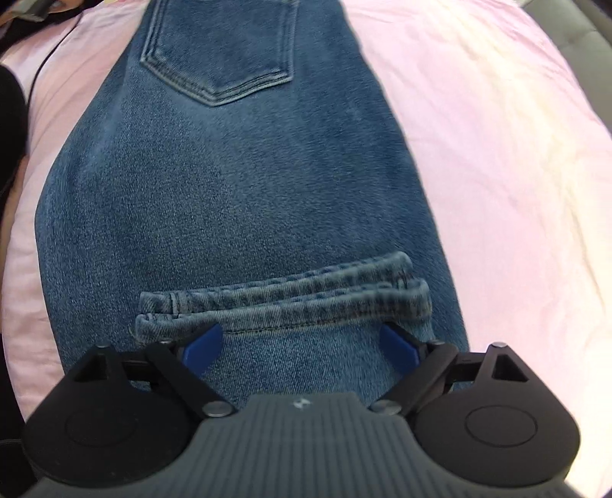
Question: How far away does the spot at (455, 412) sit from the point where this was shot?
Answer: approx. 5.1 centimetres

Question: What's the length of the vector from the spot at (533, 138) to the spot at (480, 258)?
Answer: approx. 20.0 centimetres

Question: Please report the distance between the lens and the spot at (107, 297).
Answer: approx. 11.8 centimetres

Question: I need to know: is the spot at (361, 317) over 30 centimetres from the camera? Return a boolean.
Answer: false

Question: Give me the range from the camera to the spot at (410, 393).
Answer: approx. 6.2 centimetres

